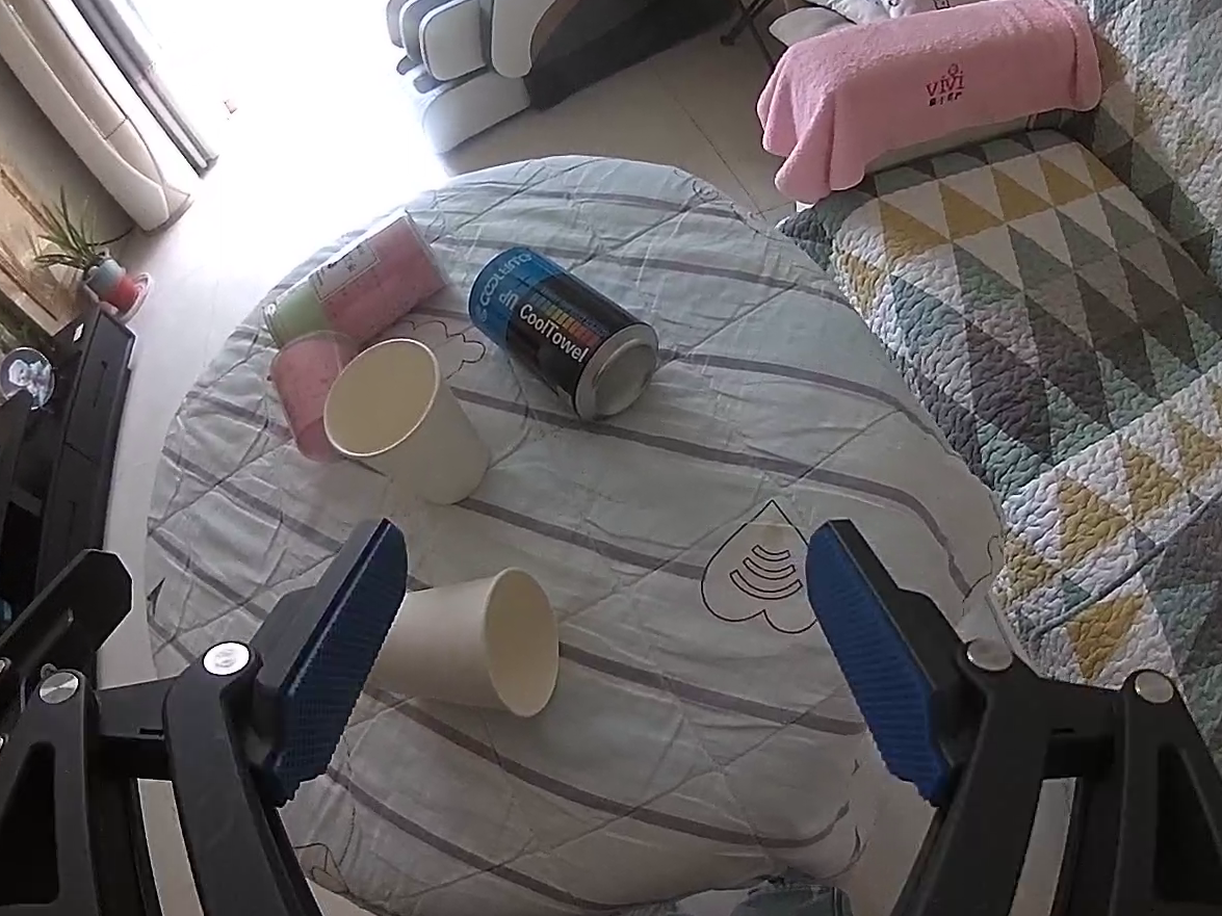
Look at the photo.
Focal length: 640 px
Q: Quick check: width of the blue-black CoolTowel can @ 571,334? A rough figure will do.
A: about 6 cm
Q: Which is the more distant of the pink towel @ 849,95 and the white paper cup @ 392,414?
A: the pink towel
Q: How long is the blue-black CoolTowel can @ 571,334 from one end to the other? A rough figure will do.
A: about 12 cm
